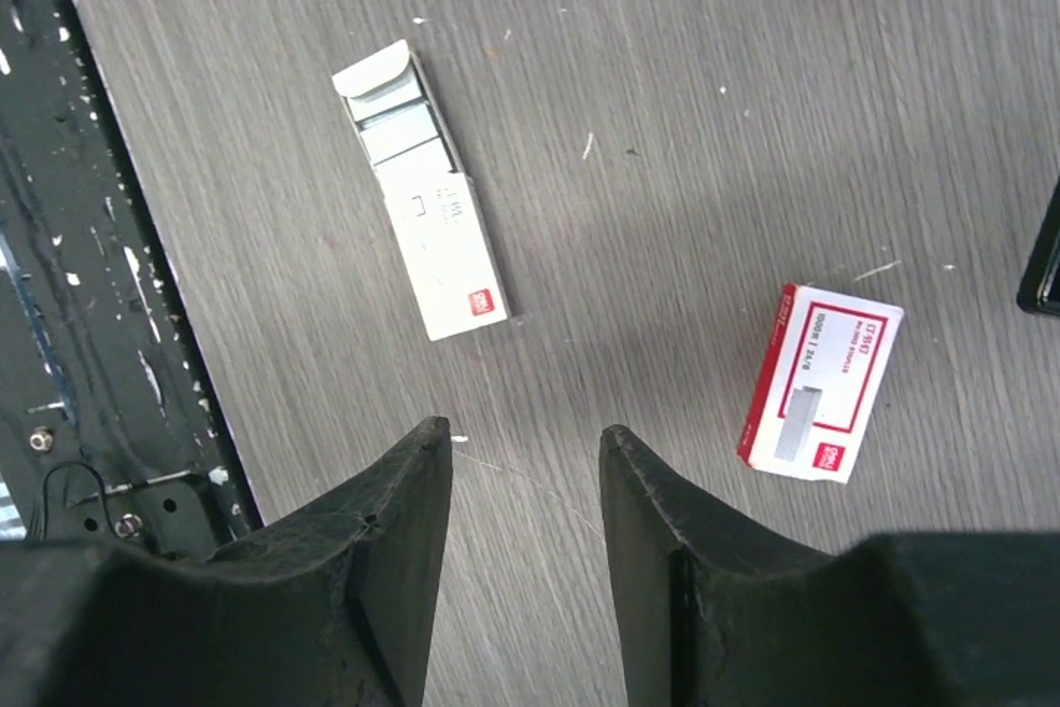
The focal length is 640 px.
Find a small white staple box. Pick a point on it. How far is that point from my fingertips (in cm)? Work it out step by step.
Where the fingertips would meet: at (522, 438), depth: about 14.9 cm
Small white staple box: at (835, 330), depth: about 21.9 cm
Forward = object depth - fingertip depth = 21.9 - 14.9 = 7.0 cm
Right of the fingertips: about 10.7 cm
Down from the fingertips: about -2.9 cm
Distance = sqrt(forward^2 + right^2 + down^2) = sqrt(7.0^2 + 10.7^2 + (-2.9)^2) = 13.1 cm
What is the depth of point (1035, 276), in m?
0.22
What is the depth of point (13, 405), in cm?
27.4
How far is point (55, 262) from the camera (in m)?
0.26
